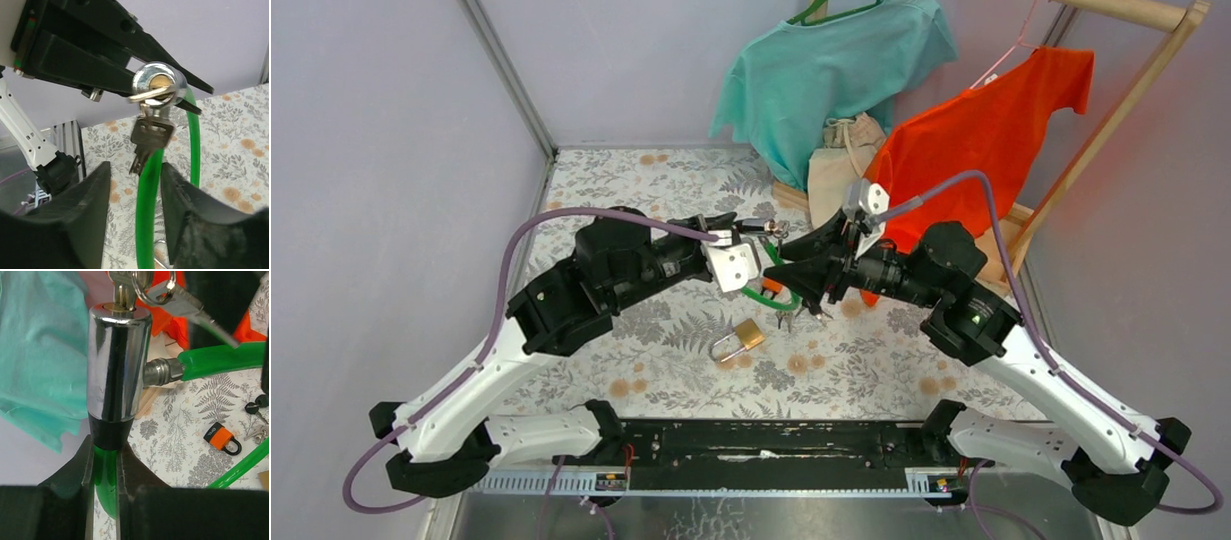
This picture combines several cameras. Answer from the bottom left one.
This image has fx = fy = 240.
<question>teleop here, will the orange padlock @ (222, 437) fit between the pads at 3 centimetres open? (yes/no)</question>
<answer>no</answer>
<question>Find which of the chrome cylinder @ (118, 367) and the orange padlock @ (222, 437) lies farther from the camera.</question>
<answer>orange padlock</answer>
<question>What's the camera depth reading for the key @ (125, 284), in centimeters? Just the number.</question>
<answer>7.4</answer>
